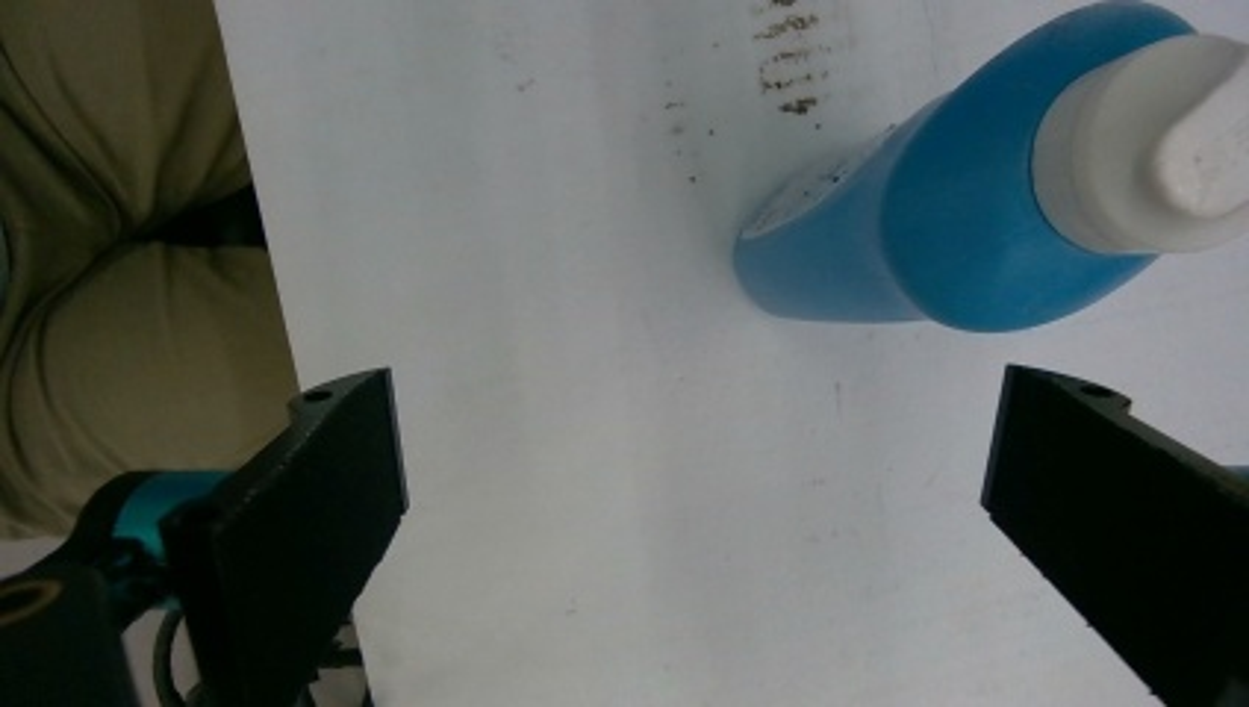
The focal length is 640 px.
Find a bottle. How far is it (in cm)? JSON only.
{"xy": [1064, 172], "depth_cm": 10.1}
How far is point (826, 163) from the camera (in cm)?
27.7
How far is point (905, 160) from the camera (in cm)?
12.7
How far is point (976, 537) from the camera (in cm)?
30.2
